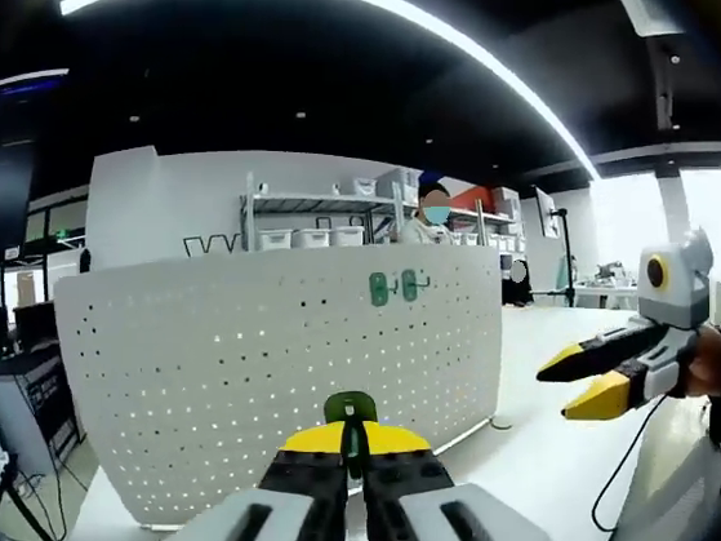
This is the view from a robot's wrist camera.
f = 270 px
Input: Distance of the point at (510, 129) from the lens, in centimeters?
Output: approx. 283.6 cm
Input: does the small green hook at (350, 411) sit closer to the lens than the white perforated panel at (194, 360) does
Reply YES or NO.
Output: YES
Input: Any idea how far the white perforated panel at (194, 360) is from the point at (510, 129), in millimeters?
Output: approx. 3889 mm
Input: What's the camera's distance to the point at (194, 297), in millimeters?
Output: approx. 250 mm
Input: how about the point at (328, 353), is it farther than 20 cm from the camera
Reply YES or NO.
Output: YES
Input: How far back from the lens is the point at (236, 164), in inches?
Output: approx. 100.3 in
